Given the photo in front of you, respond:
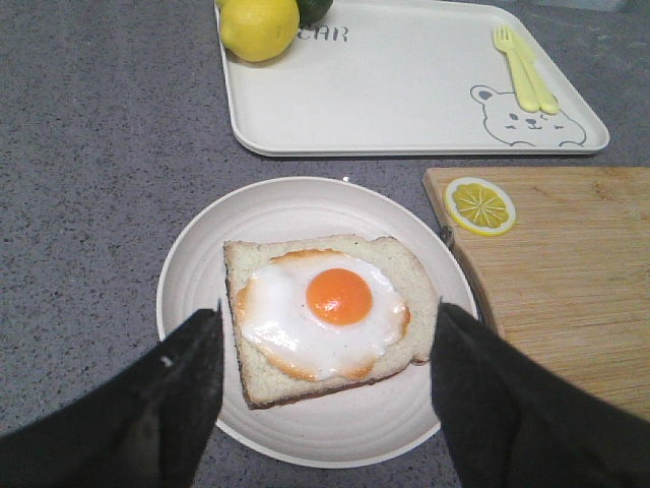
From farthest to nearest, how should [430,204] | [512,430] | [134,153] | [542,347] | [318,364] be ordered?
[430,204]
[134,153]
[542,347]
[318,364]
[512,430]

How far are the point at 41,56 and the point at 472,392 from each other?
475 millimetres

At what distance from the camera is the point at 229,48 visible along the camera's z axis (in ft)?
1.53

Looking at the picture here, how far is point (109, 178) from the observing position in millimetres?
368

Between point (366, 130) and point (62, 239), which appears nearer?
point (62, 239)

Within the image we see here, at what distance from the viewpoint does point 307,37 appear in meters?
0.54

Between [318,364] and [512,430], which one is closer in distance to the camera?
[512,430]

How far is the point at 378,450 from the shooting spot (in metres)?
0.27

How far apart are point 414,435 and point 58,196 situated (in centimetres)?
28.0

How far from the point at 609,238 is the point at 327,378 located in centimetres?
27.1

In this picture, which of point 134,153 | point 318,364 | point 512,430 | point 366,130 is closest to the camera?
point 512,430

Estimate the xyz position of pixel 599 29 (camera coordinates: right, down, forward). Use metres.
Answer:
(0.379, -0.265, 0.695)

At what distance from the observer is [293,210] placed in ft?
1.21

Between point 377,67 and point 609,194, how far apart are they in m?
0.25

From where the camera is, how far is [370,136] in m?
0.45

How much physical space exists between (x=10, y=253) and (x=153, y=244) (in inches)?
3.33

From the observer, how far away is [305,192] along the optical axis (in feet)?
1.22

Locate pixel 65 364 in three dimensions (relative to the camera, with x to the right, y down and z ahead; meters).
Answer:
(-0.145, 0.080, 0.280)

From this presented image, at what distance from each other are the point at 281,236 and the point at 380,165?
0.12 meters

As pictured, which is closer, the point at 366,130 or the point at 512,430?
the point at 512,430

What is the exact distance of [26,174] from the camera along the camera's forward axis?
1.168 ft

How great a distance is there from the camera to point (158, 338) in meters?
0.30

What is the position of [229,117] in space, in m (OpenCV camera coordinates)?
(-0.084, -0.091, 0.435)
